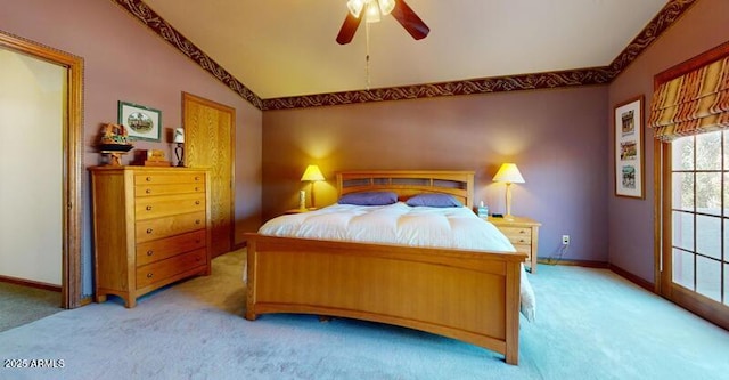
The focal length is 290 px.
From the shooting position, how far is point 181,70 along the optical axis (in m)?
3.65

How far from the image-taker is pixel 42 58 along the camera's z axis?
7.95 ft

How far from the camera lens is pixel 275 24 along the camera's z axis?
3.32 m

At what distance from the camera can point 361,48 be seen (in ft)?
11.8

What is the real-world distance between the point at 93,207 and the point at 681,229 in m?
5.56

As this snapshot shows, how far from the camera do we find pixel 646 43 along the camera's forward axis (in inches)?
118

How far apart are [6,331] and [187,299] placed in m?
1.18

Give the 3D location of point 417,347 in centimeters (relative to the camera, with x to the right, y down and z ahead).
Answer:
(37, 109, 203)

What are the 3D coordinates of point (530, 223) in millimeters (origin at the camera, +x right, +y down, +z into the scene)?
(2012, 401, 3547)

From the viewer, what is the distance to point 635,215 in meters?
3.27

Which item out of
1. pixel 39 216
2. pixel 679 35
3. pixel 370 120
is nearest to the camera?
pixel 679 35

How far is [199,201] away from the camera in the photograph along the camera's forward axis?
3.35 m

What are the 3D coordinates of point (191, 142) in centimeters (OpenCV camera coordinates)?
(-228, -63, 386)

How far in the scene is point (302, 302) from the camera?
2.31 meters

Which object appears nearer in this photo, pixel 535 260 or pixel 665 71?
pixel 665 71

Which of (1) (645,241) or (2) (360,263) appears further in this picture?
(1) (645,241)

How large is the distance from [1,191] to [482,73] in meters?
5.83

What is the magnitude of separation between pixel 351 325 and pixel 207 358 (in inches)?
39.8

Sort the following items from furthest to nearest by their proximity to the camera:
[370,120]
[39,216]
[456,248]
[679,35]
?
[370,120] → [39,216] → [679,35] → [456,248]

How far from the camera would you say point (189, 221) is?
322 cm

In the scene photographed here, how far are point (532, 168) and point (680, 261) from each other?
5.59 ft

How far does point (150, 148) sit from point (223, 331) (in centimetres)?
236

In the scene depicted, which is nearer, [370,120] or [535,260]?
[535,260]
